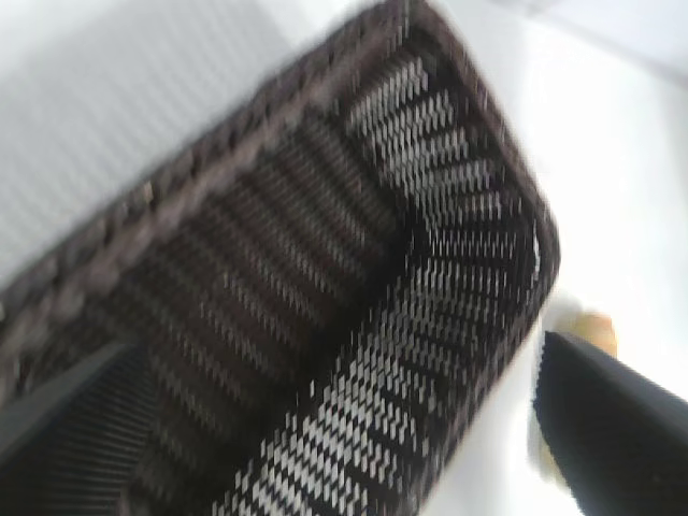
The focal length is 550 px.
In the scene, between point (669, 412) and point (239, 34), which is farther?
point (239, 34)

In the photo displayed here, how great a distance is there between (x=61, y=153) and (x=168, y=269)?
0.289 ft

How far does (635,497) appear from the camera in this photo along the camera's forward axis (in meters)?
0.096

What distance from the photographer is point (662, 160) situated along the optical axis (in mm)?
699

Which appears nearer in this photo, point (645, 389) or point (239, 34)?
point (645, 389)

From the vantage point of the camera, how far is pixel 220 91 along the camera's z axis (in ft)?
1.241

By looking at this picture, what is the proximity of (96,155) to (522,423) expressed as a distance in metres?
0.400

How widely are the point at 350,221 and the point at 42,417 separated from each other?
0.346 meters

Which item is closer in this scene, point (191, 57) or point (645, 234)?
point (191, 57)

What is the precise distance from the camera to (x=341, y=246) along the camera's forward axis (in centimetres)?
41.1

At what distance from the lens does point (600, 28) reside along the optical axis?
654 millimetres

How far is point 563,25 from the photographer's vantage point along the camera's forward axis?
0.626 m

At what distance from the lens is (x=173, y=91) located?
35.9cm

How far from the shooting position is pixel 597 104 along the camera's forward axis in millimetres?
637

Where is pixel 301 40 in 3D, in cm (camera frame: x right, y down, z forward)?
(-3.8, -15.7, 42.9)

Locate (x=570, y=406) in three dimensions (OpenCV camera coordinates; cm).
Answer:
(4.5, 3.4, 11.6)

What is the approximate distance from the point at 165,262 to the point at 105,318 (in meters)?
0.046

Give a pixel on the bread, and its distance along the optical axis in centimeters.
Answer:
(595,329), 54.3 centimeters
